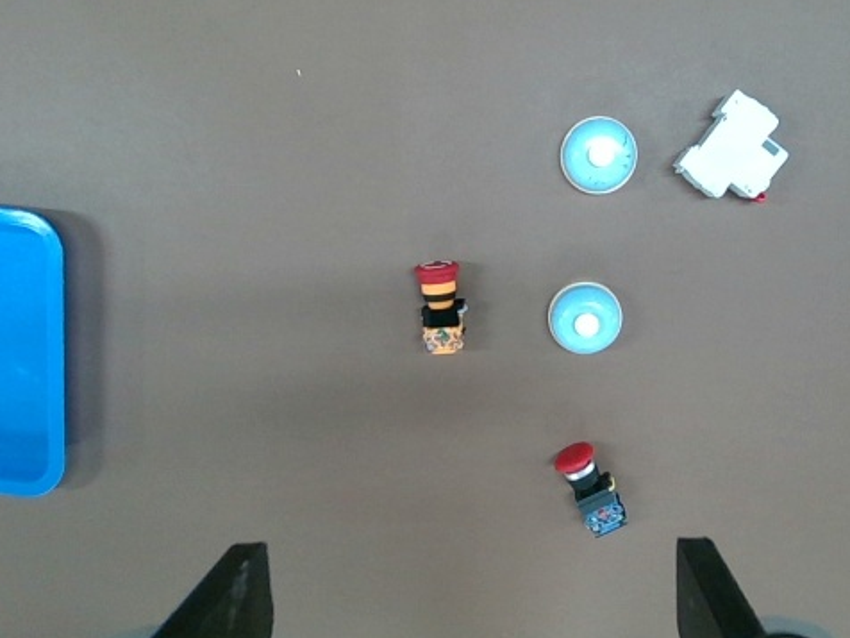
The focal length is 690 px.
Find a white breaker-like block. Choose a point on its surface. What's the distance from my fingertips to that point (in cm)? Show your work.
Where the fingertips would meet: pixel (472, 553), depth ≈ 16.4 cm
White breaker-like block: pixel (734, 156), depth ≈ 55.2 cm
Ahead = object depth − fingertip depth = 55.2 − 16.4 = 38.8 cm
Right of the fingertips ≈ 18.4 cm
Down from the fingertips ≈ -17.6 cm
Distance = √(ahead² + right² + down²) = √(38.8² + 18.4² + (-17.6)²) = 46.4 cm
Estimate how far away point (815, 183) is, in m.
0.584
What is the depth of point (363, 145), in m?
0.597
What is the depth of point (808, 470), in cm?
62.7
